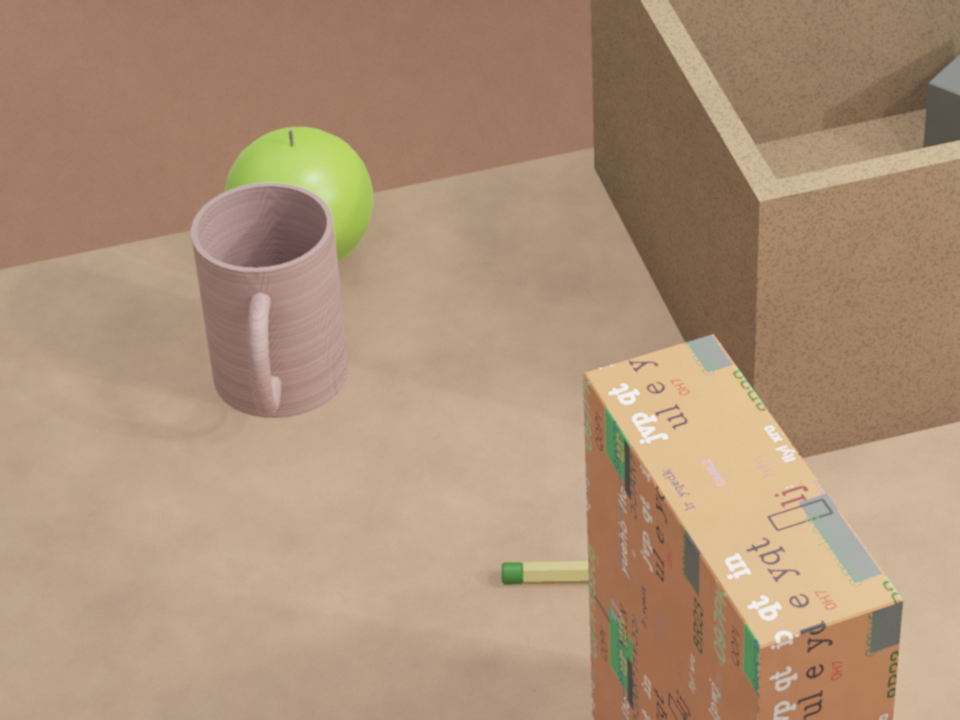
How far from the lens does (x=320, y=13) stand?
10.490 feet

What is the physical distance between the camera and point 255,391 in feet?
4.271

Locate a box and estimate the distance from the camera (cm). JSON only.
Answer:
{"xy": [721, 557], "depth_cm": 98.3}

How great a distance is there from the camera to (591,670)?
1181 mm

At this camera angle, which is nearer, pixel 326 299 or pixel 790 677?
pixel 790 677

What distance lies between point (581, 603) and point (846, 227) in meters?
0.217

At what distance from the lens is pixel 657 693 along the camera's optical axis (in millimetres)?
1091

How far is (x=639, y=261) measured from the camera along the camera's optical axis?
1.443 metres

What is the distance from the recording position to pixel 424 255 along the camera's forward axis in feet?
4.775

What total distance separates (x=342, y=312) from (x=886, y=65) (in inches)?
14.22

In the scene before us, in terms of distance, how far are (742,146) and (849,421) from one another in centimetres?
16.4

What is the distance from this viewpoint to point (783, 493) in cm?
100.6

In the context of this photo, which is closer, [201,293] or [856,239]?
[856,239]

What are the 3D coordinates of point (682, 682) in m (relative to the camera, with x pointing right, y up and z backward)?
(0.080, -0.128, -1.053)

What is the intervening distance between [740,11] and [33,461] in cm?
45.3

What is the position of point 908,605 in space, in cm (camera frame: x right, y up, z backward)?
(20.1, -11.5, -124.5)

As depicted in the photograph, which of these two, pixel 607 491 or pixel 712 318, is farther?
pixel 712 318

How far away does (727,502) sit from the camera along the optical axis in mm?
1004
